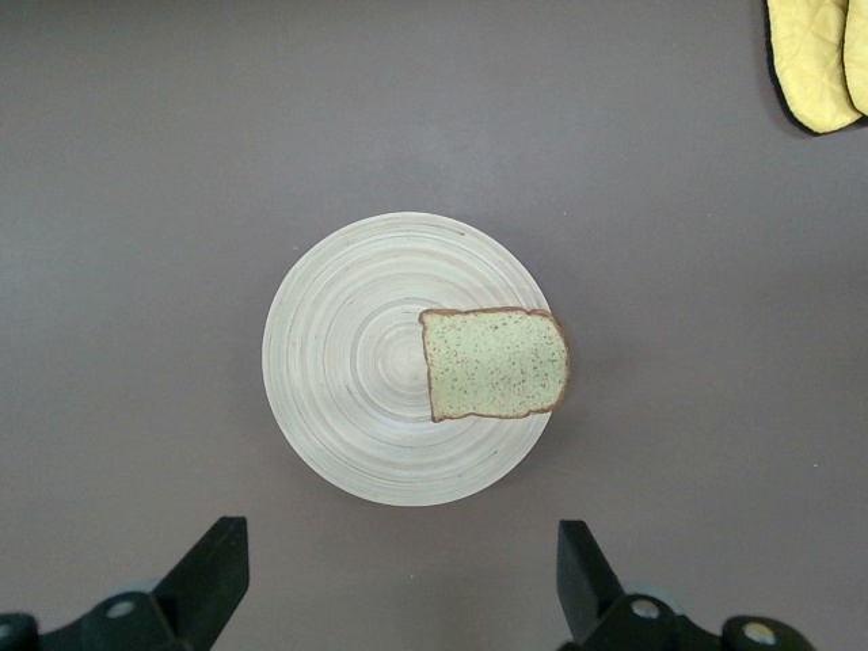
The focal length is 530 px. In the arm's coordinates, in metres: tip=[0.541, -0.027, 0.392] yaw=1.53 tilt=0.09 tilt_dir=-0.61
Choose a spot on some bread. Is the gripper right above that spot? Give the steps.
Bread: pixel (498, 360)
Where the gripper would land: (445, 335)
Error right in the image: about 0.052 m
Error up in the image: about -0.023 m
Image right, in the arm's axes = (cos(yaw), sin(yaw)) = (cos(1.53), sin(1.53)) = (0.041, 0.999)
Image up, in the arm's axes = (-sin(yaw), cos(yaw)) = (-0.999, 0.041)
Move = error right * image right + error up * image up = 0.052 * (0.041, 0.999) + (-0.023) * (-0.999, 0.041) = (0.025, 0.051) m
Target = tip + move = (0.541, -0.027) + (0.025, 0.051) = (0.566, 0.024) m
Distance to move = sqrt(0.025^2 + 0.051^2) = 0.057 m
Lined up (within 0.02 m)? 0.057 >= 0.02, so no
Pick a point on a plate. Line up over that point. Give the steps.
Plate: pixel (345, 372)
Where the gripper would land: (445, 335)
Error right in the image: about -0.106 m
Error up in the image: about -0.042 m
Image right, in the arm's axes = (cos(yaw), sin(yaw)) = (cos(1.53), sin(1.53)) = (0.041, 0.999)
Image up, in the arm's axes = (-sin(yaw), cos(yaw)) = (-0.999, 0.041)
Move = error right * image right + error up * image up = -0.106 * (0.041, 0.999) + (-0.042) * (-0.999, 0.041) = (0.038, -0.108) m
Target = tip + move = (0.541, -0.027) + (0.038, -0.108) = (0.579, -0.135) m
Distance to move = sqrt(0.038^2 + (-0.108)^2) = 0.114 m
Already lined up (within 0.02 m)? 0.114 >= 0.02, so no
